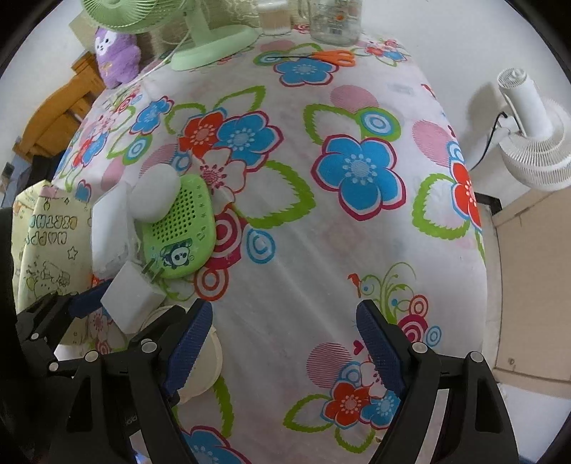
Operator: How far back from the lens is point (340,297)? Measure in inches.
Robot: It's roughly 5.7 inches from the lens.
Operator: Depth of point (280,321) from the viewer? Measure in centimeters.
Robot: The depth is 14.7 centimeters.
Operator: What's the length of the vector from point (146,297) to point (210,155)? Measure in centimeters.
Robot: About 14.1 centimeters, straight-line.
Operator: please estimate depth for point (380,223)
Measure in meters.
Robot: The depth is 0.156 meters.
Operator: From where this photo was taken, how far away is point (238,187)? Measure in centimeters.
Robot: Depth: 17.8 centimeters.
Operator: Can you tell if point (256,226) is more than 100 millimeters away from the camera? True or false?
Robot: true
